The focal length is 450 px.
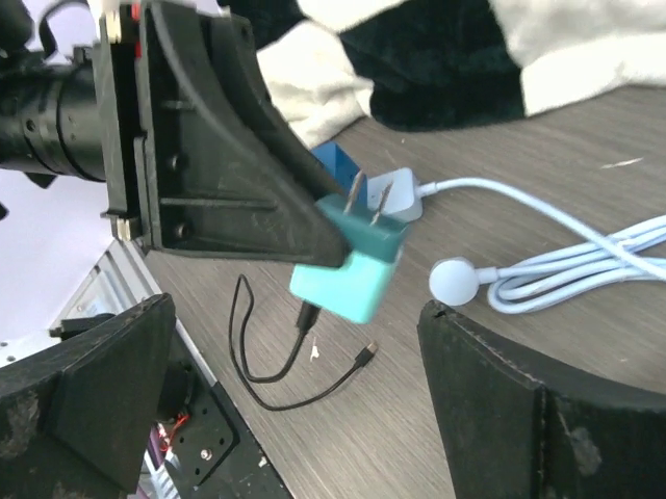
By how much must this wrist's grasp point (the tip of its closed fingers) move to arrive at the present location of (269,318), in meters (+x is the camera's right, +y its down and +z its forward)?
(-0.055, 0.053, 0.319)

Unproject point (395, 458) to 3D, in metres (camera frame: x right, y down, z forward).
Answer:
(0.048, 0.163, 0.350)

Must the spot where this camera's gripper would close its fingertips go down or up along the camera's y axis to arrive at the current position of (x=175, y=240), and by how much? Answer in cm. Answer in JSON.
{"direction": "up", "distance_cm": 2.4}

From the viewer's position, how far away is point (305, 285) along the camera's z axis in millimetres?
194

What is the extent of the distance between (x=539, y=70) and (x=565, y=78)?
21 mm

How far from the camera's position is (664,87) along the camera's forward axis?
354 mm

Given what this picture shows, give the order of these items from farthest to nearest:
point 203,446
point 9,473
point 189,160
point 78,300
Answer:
point 78,300 → point 203,446 → point 189,160 → point 9,473

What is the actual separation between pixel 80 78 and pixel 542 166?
0.339m

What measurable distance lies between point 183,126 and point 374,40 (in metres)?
0.273

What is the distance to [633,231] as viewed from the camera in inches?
12.05

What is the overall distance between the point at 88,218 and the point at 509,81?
0.575m

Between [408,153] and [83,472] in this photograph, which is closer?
[83,472]

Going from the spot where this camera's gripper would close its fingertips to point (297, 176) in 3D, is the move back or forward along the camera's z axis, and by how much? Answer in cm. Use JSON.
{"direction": "forward", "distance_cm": 5.6}

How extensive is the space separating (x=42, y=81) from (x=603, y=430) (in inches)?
9.55

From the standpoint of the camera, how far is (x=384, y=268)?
183 millimetres

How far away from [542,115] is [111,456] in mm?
409

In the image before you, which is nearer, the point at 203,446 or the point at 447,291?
the point at 447,291

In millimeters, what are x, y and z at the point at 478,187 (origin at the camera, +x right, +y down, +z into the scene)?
(126, -54, 402)

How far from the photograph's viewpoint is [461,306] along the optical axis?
369mm

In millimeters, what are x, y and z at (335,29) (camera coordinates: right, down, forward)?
(2, -197, 404)

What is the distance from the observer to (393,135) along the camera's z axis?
1.552 ft

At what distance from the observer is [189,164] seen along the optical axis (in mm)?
187

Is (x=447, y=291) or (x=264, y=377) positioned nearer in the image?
(x=447, y=291)

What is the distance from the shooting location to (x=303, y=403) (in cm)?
40.7

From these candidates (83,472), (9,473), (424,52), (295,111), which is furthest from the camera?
(295,111)

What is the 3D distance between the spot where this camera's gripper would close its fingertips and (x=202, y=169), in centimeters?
7.8

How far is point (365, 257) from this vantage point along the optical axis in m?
0.183
